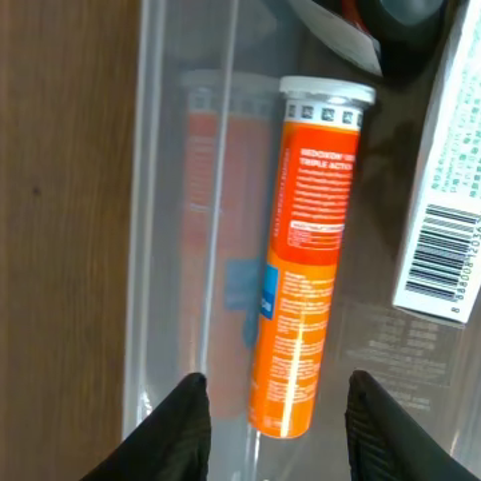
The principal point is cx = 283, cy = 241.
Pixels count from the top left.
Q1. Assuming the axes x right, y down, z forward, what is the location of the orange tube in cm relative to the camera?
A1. (0.9, 0.5, 15.6)

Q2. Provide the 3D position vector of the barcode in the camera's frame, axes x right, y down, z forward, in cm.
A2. (4.6, 0.3, 12.3)

